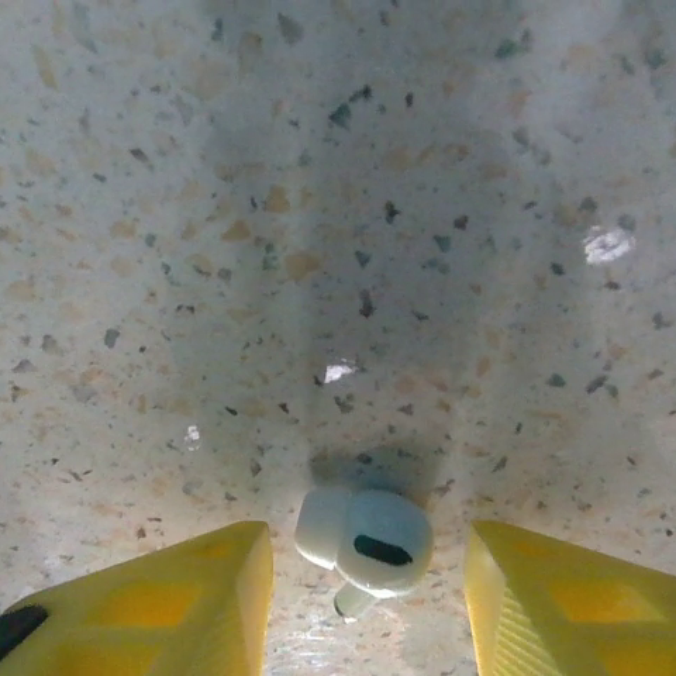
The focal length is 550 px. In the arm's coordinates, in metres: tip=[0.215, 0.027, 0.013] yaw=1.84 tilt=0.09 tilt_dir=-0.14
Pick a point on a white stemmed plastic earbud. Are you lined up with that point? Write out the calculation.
White stemmed plastic earbud: pixel (372, 535)
Where the gripper would land: (368, 548)
Gap right in the image ≈ 0.001 m
Gap up in the image ≈ 0.011 m
Image right, in the arm's axes = (cos(yaw), sin(yaw)) = (cos(1.84), sin(1.84)) = (-0.266, 0.964)
Image up, in the arm's axes = (-sin(yaw), cos(yaw)) = (-0.964, -0.266)
Move = gap right × image right + gap up × image up = 0.001 × (-0.266, 0.964) + 0.011 × (-0.964, -0.266) = (-0.011, -0.002) m
Goal = tip + move = (0.215, 0.027) + (-0.011, -0.002) = (0.204, 0.025) m
Length of the move = √((-0.011)² + (-0.002)²) = 0.011 m
Lined up (within 0.02 m)? 0.011 < 0.02, so yes
